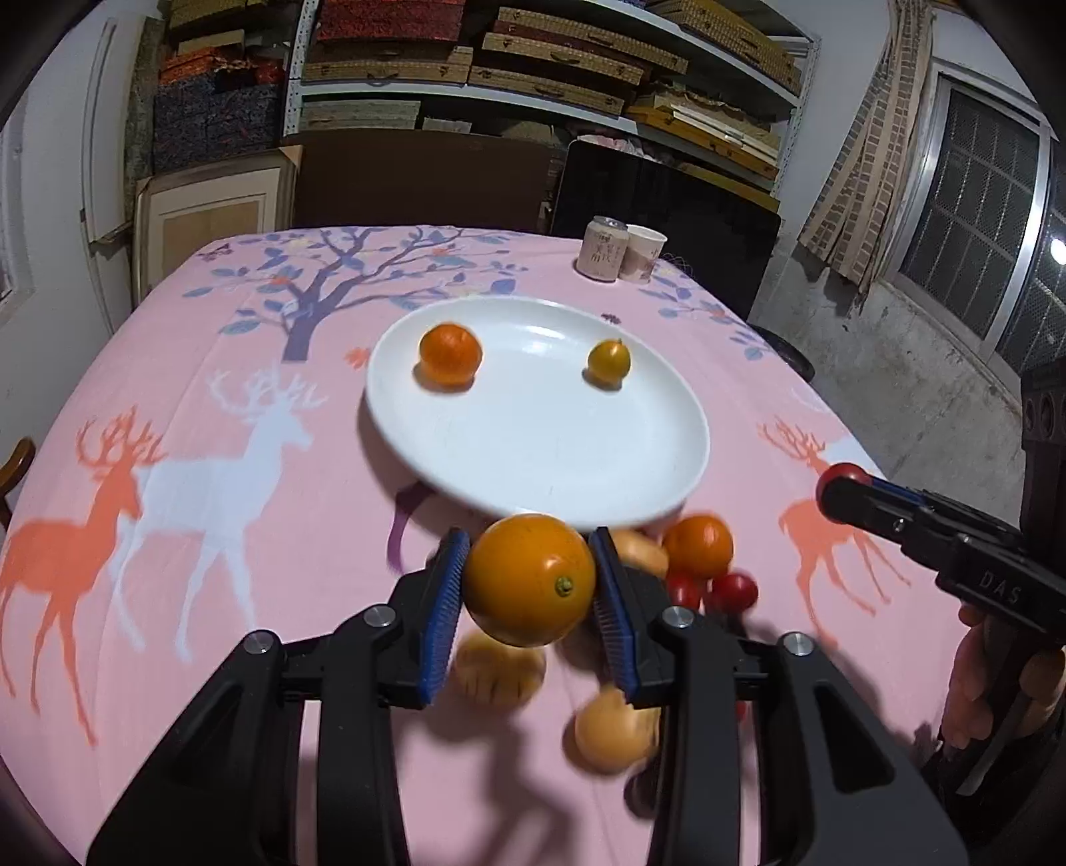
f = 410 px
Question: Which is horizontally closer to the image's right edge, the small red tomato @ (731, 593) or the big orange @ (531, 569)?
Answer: The small red tomato.

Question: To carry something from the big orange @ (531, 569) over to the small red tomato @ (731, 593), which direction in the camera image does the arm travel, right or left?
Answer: Right.

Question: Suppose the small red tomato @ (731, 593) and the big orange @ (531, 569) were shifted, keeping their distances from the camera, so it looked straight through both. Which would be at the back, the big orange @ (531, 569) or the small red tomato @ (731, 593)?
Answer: The small red tomato.

